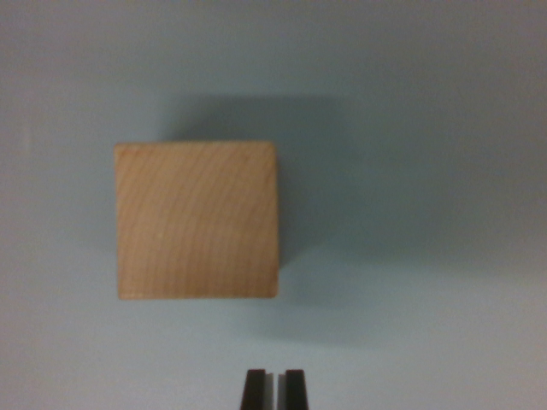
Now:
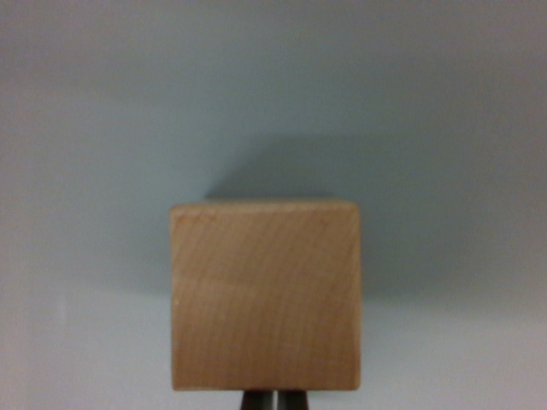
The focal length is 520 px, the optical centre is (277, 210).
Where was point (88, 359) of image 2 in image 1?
[48, 197]
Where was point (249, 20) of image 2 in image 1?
out of view
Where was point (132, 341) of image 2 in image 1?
[86, 181]
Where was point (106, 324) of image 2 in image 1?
[63, 166]
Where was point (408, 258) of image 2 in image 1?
[324, 102]
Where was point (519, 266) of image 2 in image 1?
[419, 106]
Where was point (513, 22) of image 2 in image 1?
out of view
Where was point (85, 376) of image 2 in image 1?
[45, 212]
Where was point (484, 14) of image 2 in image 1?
out of view
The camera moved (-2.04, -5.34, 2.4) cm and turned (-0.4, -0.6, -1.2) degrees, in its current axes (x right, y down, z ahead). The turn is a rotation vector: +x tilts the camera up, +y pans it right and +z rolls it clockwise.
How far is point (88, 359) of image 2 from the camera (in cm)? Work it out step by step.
In image 1: (48, 197)
Lens distortion: small
With the camera's turn undone = (48, 197) rotated by (0.4, 0.6, 1.2) degrees = (55, 189)
Parallax in y = 189 - 359 = -170 px
Pixels from centre = 189 - 210 = -21 px
Depth = (focal length × move down - pixels from centre × move ahead) / parallax = (520 × (-5.34) - (-21) × 2.4) / (-170) = (-2776.8 - (-50.4)) / (-170) = -2726.4 / (-170) = 16.0 cm
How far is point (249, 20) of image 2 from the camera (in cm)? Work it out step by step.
In image 1: out of view, so can't triangulate
Depth ≈ 15.4 cm
